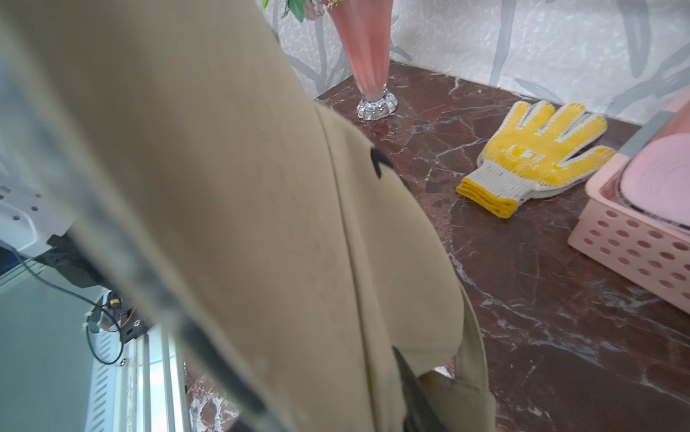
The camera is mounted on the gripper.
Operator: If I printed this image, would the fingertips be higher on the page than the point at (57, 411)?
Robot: yes
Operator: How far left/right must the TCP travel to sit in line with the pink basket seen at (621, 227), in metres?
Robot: right: 0.262 metres
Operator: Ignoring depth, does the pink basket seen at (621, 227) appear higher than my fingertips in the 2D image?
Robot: yes
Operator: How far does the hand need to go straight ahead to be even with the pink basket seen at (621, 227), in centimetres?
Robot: 13.6 centimetres
